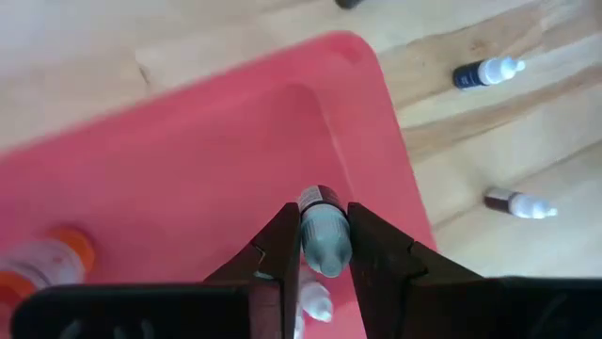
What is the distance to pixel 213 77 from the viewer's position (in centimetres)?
18.6

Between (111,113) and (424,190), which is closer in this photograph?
(111,113)

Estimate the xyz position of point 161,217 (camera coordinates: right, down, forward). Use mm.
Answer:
(-84, 29, 185)

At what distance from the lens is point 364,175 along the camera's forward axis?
22.1 cm

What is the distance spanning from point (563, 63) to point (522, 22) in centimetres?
6.0

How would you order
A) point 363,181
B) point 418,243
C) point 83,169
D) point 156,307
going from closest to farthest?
point 156,307 < point 418,243 < point 83,169 < point 363,181

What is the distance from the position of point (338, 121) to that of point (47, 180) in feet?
0.58

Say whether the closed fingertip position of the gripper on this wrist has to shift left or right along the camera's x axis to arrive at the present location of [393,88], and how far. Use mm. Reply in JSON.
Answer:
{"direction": "right", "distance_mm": 57}

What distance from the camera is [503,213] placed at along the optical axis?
0.26 meters

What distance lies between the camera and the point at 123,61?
17.1 cm

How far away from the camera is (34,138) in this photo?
16.3 cm

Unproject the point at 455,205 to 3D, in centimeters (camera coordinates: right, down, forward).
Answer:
(12.7, 3.0, 24.8)

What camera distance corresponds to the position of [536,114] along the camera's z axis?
0.866ft

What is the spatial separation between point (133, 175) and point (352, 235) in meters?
0.14

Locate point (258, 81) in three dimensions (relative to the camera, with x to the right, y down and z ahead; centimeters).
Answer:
(-2.6, -5.5, 19.3)

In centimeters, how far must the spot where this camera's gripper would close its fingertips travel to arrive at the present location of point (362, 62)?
8.4

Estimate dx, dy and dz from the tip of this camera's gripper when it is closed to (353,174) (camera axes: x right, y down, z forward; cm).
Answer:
(2.7, -1.5, 10.9)

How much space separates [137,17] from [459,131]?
236 mm

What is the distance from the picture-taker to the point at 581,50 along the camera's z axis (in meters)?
0.27

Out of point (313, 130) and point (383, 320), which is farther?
point (313, 130)

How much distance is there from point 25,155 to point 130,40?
0.274ft

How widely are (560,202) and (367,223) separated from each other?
0.976ft

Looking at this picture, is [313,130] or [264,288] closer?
[264,288]

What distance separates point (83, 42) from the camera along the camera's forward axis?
16.5 cm

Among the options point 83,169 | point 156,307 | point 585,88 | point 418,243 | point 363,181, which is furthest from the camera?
point 585,88

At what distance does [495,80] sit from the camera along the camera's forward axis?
205mm

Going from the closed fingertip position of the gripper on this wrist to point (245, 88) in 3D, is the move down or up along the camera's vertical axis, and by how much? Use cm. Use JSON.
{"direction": "up", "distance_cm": 6.9}
